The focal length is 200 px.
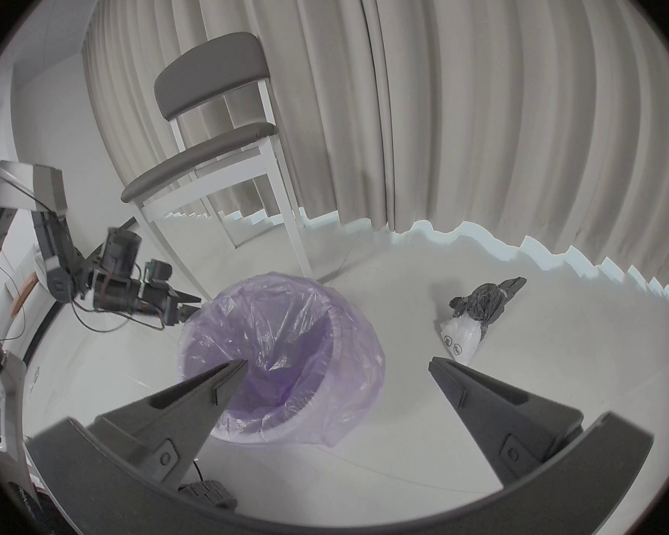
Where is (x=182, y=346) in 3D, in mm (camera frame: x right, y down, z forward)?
(-214, 111, 222)

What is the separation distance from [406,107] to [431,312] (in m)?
0.538

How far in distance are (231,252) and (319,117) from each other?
67.6cm

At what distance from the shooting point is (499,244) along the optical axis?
1.884 ft

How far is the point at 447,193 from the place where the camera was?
0.533 m

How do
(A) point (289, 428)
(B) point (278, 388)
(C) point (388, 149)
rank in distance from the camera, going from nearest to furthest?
(A) point (289, 428), (B) point (278, 388), (C) point (388, 149)

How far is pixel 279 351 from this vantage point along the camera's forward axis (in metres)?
0.271

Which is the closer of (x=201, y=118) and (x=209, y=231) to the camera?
(x=201, y=118)

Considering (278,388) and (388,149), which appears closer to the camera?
(278,388)

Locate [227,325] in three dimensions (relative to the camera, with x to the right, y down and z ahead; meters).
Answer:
(-0.167, 0.090, 0.274)

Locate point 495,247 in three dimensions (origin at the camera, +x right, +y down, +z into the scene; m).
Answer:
(0.568, -0.069, 0.566)

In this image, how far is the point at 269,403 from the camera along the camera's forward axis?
0.258 meters

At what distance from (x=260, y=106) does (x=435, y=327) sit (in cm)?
98.3

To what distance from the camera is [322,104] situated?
1.583 feet

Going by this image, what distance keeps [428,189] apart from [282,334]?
25.02 inches

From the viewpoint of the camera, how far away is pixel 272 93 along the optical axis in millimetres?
507

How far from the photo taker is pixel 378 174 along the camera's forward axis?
1.870ft

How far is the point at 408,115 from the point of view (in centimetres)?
41.8

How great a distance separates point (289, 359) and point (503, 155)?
2.428 ft

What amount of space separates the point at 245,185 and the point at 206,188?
2.224 ft

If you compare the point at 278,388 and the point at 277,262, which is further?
the point at 277,262

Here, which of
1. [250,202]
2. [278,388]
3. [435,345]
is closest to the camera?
[278,388]

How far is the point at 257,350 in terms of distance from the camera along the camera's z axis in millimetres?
291
